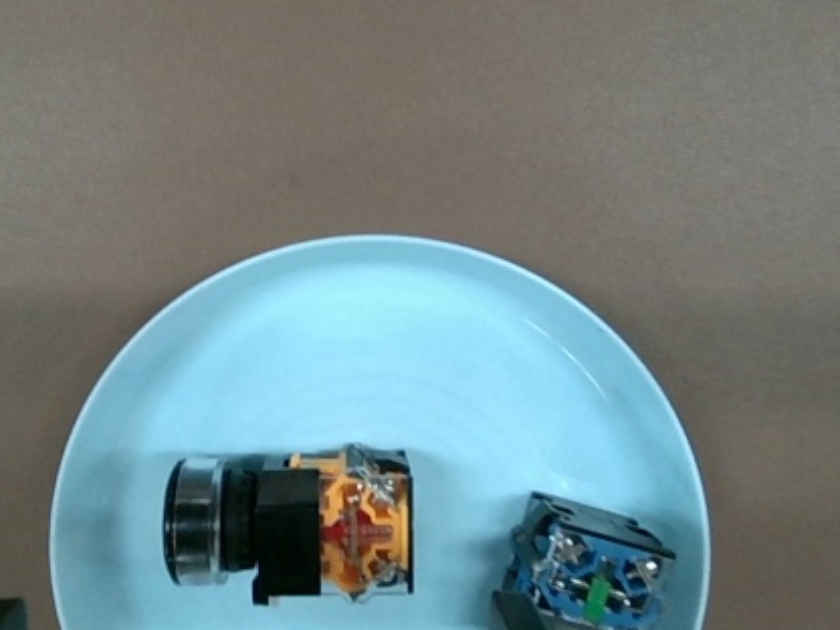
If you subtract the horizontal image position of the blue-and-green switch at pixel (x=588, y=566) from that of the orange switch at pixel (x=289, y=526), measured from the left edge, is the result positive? no
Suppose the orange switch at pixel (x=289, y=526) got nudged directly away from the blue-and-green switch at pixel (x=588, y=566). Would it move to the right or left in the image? left
